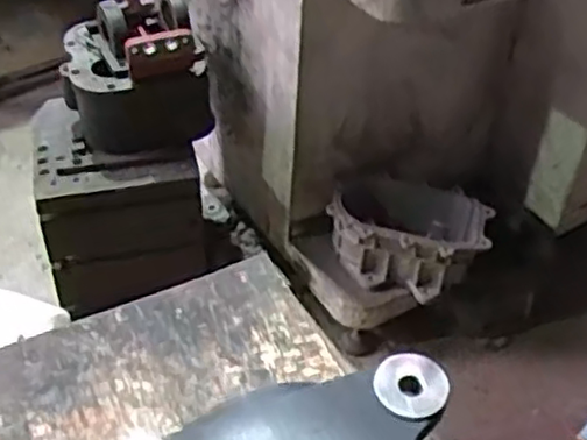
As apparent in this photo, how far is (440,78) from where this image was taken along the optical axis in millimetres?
1418

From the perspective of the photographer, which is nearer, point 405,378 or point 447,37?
point 405,378

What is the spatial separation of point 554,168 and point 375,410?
3.594 feet

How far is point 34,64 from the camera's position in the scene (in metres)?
2.332

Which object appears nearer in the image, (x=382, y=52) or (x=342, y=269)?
(x=382, y=52)

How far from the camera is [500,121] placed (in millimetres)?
1547

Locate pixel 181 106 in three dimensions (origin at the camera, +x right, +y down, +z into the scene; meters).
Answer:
(-0.198, -0.200, 1.391)

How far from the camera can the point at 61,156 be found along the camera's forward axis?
1401 mm

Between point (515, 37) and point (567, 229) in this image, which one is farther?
point (567, 229)

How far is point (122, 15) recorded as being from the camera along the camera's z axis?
139.9 centimetres

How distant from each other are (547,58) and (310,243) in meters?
0.578

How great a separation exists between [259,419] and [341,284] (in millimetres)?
886

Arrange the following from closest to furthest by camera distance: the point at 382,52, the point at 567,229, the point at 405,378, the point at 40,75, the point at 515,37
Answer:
the point at 405,378, the point at 382,52, the point at 515,37, the point at 567,229, the point at 40,75

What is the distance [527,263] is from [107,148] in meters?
0.853

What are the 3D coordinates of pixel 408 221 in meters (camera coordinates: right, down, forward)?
(0.216, 0.003, 1.494)

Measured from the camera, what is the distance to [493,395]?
4.769ft

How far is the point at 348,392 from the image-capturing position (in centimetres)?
59.2

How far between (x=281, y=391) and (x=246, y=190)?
1104mm

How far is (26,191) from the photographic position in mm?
1908

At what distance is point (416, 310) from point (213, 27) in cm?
66.1

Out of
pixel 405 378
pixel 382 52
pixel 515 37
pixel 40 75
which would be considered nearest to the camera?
pixel 405 378

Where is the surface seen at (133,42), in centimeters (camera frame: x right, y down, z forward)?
(-25.6, -28.4, 125.9)

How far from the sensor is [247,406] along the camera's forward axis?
22.96 inches
